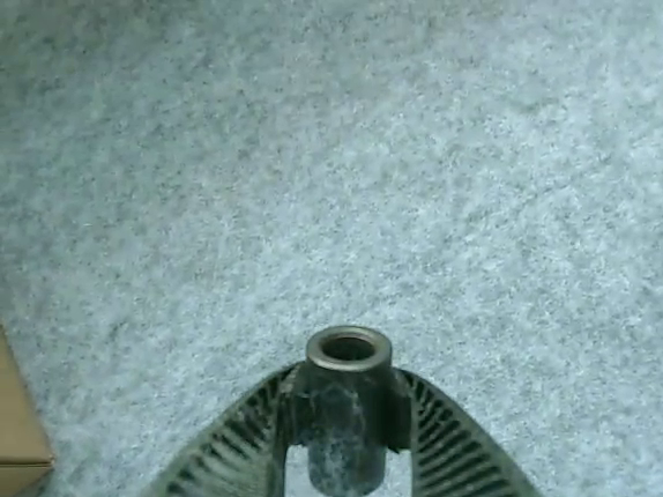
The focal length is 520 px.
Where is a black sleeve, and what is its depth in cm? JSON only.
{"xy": [344, 434], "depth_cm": 11.1}
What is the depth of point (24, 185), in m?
0.262
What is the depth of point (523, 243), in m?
0.211
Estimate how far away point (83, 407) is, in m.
0.216
